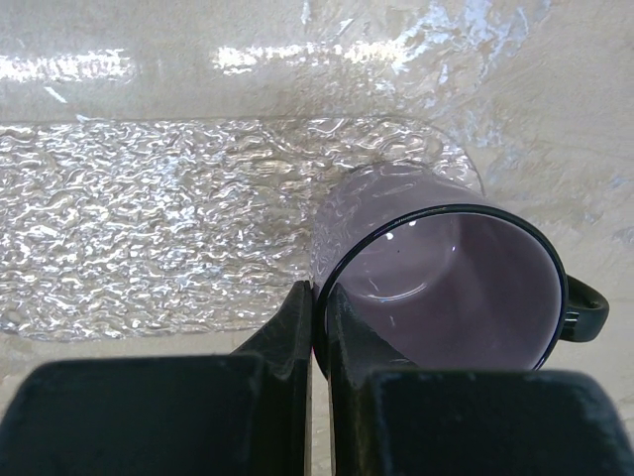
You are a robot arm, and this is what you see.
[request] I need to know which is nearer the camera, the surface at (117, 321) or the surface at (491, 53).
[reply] The surface at (491, 53).
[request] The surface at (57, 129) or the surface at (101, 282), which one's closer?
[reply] The surface at (57, 129).
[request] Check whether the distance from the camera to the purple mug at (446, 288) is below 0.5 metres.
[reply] Yes.
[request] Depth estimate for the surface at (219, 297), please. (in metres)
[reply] Approx. 0.221 metres.
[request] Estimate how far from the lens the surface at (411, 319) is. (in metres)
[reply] Approx. 0.196 metres.
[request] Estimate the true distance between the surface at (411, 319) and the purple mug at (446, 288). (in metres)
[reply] Approx. 0.024 metres.
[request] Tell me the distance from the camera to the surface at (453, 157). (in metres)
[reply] Approx. 0.206 metres.
